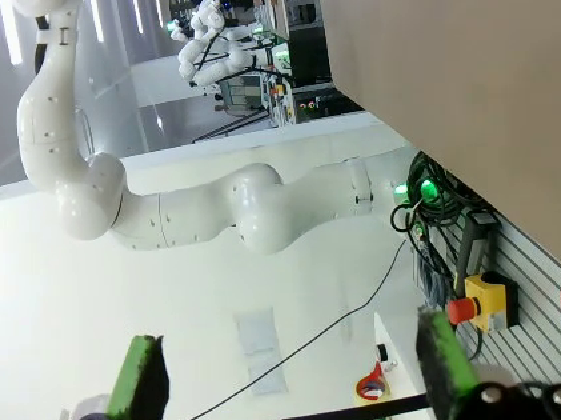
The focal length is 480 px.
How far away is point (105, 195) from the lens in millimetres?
837

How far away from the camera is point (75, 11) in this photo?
0.717 m

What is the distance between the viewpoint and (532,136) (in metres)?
0.340

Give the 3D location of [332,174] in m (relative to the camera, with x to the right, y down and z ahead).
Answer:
(0.099, -0.068, 0.905)

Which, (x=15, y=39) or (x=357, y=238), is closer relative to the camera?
(x=357, y=238)

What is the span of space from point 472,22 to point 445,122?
5.40 inches

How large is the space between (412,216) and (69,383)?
1.737 metres

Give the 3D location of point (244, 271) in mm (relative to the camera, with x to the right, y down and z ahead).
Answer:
(-128, 218, 1688)

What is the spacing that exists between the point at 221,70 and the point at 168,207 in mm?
1854

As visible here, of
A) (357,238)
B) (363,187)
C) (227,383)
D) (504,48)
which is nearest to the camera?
(504,48)

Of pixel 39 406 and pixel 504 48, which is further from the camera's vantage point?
pixel 39 406

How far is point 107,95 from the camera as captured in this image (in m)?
4.145

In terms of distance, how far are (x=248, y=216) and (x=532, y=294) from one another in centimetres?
50.2

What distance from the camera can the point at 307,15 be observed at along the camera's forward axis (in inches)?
120.25

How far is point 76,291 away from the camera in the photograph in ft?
5.663

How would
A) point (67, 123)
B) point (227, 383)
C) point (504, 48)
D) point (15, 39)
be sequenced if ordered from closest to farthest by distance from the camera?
point (504, 48) → point (67, 123) → point (227, 383) → point (15, 39)

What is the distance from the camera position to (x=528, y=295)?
630mm

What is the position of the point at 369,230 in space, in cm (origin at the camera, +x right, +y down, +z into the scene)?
(31.2, 7.1, 165.0)

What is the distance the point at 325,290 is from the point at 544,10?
4.924 feet

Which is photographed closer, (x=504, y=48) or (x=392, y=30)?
(x=504, y=48)

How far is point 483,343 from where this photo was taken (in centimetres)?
80.8

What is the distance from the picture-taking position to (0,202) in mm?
1628

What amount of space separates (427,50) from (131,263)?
1.430 metres
